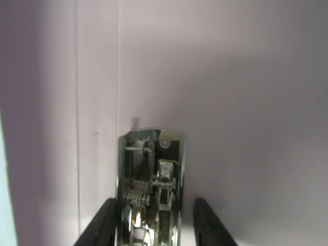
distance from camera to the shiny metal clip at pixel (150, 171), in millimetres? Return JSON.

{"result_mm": 93}

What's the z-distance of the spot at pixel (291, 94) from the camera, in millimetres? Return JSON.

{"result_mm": 85}

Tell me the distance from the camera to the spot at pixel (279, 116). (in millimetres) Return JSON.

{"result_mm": 87}

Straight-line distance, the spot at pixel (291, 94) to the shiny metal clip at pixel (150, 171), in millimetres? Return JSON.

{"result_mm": 76}

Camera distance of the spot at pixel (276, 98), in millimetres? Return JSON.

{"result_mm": 85}

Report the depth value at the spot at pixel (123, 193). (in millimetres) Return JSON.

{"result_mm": 90}

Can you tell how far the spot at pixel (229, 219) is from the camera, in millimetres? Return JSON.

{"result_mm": 100}

